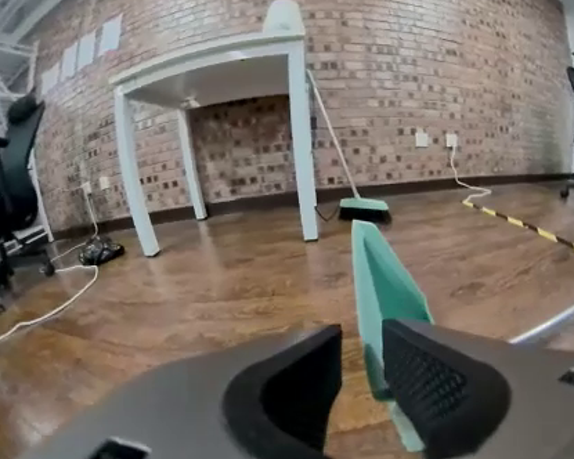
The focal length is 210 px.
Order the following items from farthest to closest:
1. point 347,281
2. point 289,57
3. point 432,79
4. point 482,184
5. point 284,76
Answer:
point 482,184 > point 432,79 > point 284,76 > point 289,57 > point 347,281

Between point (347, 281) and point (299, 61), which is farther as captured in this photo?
point (299, 61)

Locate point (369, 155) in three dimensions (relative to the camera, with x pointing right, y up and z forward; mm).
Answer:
(499, 468, 1176)

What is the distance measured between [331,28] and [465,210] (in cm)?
131.6

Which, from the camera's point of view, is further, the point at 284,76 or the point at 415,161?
the point at 415,161

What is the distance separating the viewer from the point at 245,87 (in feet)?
3.031

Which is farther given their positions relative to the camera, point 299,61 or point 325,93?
point 325,93

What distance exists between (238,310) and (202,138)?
44.87 inches

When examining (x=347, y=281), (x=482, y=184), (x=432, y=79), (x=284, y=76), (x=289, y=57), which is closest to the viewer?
(x=347, y=281)

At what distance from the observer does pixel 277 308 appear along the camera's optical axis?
480 millimetres

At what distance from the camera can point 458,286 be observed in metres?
0.374

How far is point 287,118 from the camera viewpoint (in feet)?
3.810

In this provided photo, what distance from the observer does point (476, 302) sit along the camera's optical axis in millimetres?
314

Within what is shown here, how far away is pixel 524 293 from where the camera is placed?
0.867 ft

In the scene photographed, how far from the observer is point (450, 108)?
97.8 centimetres

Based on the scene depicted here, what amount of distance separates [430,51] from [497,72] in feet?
2.062

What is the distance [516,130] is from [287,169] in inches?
73.79

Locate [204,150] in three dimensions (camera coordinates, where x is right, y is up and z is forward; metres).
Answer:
(-0.535, 0.484, 1.284)

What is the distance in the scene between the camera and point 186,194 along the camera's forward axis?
140.1 centimetres

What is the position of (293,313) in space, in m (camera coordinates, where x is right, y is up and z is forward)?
(0.010, -0.186, 0.455)

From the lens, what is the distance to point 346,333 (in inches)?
14.35

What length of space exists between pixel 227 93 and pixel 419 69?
3.830ft

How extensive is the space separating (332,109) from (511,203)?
3.942 ft
